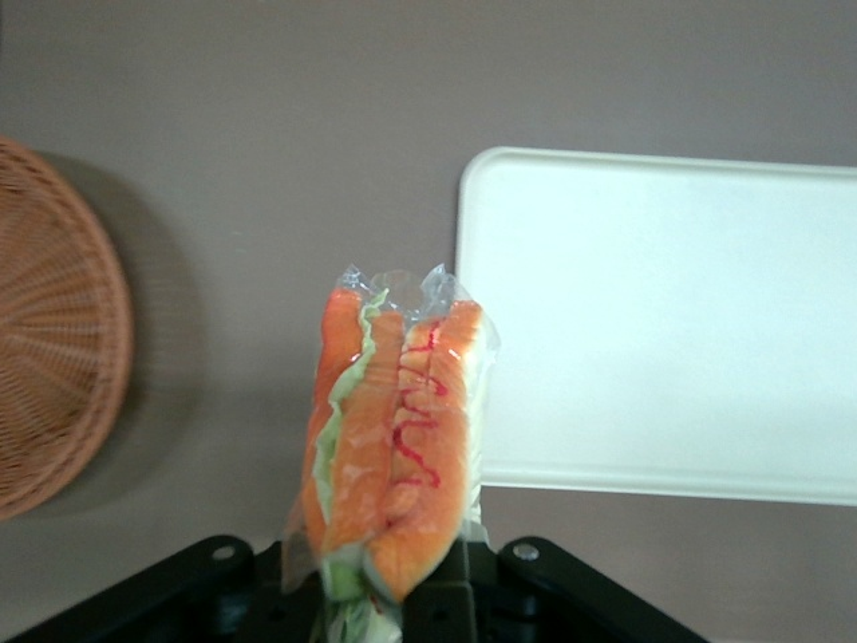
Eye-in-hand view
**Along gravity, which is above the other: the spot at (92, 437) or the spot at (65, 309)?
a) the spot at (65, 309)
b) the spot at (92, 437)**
b) the spot at (92, 437)

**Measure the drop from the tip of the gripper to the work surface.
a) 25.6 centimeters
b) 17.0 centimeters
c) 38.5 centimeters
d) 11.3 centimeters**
a) 25.6 centimeters

